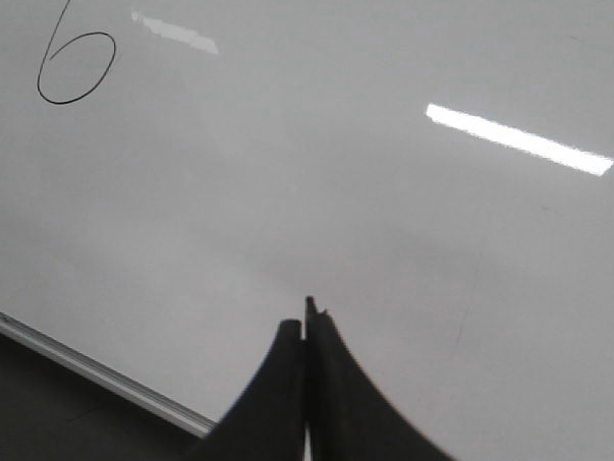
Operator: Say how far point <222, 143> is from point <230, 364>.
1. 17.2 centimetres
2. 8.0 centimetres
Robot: 1
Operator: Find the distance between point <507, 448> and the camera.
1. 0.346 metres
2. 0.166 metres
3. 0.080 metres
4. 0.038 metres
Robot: 1
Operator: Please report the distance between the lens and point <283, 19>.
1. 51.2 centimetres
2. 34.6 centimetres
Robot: 2
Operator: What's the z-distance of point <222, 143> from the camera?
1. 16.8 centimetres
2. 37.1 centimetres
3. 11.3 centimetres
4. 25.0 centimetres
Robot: 2
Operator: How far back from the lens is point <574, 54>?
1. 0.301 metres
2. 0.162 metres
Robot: 1
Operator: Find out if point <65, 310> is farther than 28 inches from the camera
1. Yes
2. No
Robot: 2
